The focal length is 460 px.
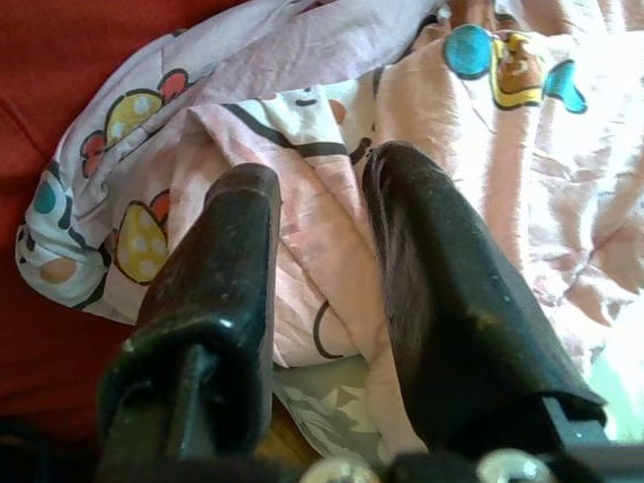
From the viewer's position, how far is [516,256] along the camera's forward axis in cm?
30.0

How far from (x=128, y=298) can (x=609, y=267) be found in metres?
0.39

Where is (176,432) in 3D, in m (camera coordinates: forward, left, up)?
(0.062, 0.020, -0.026)

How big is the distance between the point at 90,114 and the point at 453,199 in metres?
0.40

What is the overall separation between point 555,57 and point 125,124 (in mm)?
366

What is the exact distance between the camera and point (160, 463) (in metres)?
0.06

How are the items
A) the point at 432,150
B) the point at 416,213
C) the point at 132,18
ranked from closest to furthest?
the point at 416,213
the point at 432,150
the point at 132,18

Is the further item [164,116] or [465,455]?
[164,116]

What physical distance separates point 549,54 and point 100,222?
0.41m

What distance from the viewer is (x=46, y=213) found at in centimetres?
38.5

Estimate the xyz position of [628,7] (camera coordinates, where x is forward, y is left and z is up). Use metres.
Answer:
(0.457, -0.316, 0.241)

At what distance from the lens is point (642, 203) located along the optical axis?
0.31 m

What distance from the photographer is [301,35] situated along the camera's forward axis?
1.305 feet

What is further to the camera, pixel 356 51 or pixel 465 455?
pixel 356 51

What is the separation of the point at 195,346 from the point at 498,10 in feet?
1.66

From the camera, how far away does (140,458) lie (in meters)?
0.06

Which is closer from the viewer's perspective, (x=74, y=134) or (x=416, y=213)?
(x=416, y=213)

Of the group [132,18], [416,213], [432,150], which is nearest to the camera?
[416,213]

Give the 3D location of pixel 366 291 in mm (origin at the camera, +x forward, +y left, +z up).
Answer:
(317, -30, -35)

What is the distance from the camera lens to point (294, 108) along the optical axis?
359mm

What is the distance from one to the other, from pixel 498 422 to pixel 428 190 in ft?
0.13

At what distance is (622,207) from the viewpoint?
31.5 centimetres

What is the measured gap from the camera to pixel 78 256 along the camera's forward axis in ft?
1.34
